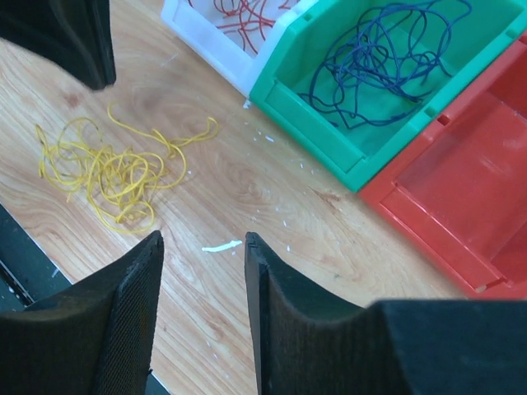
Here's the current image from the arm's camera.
Comparing the green tray seen at (354, 151) with the red tray seen at (470, 191), which one lies farther from the fingertips of the gripper?
The red tray
Relative to the gripper, is the white bin seen at (194, 20) positioned on the left or the right in this image?
Left
Would the fingertips move past the white bin seen at (194, 20) with the gripper advancing 20 in? Reply YES or NO.
YES
Going by the picture alone, is the white bin seen at (194, 20) up or down from the red tray seen at (470, 191)? One word.
Up
